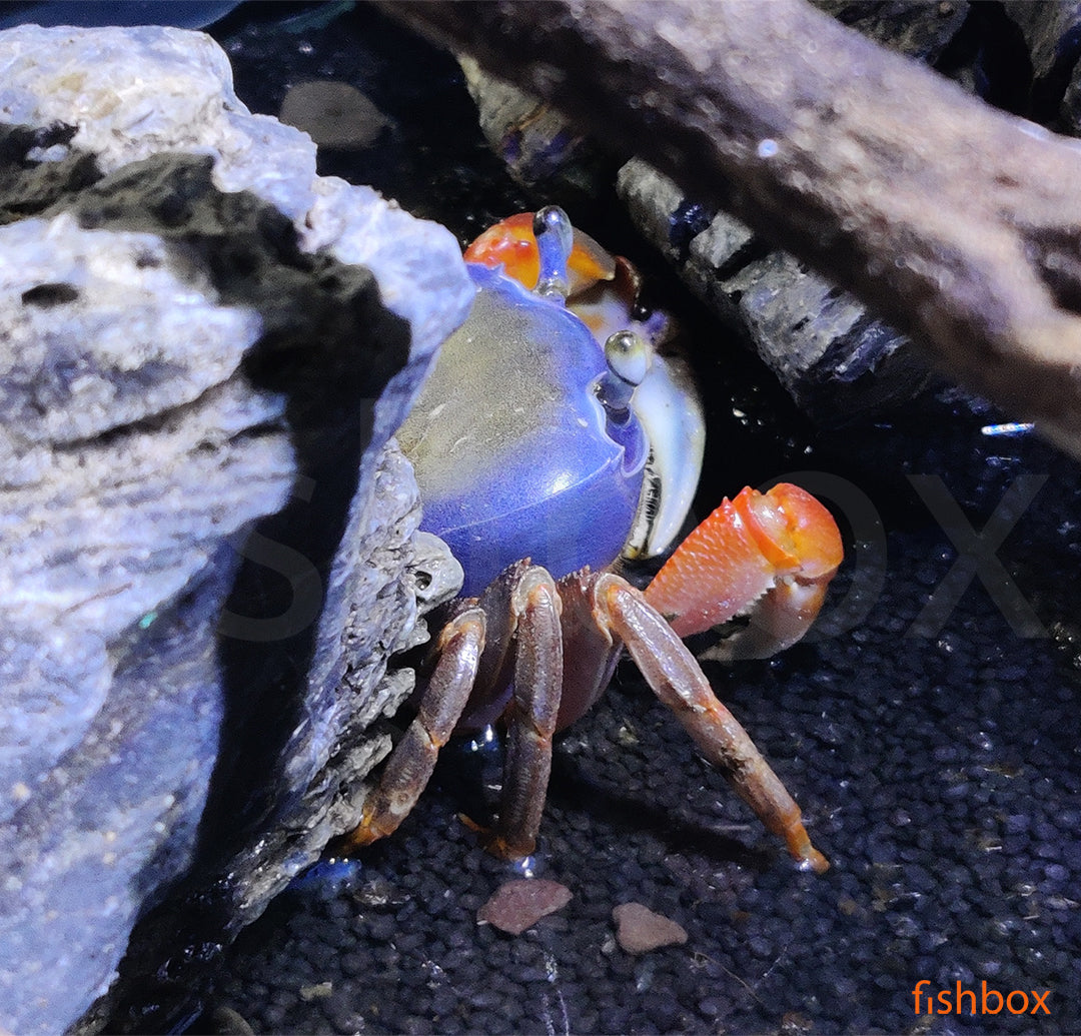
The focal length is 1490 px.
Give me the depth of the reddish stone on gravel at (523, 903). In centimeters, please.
25.0 cm
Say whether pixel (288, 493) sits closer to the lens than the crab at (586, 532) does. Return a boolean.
true
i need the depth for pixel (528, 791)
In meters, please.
0.251 m
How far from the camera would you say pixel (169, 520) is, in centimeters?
18.3 cm
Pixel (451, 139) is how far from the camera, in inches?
15.3 in
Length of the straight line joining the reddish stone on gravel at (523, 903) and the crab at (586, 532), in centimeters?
7.1 cm
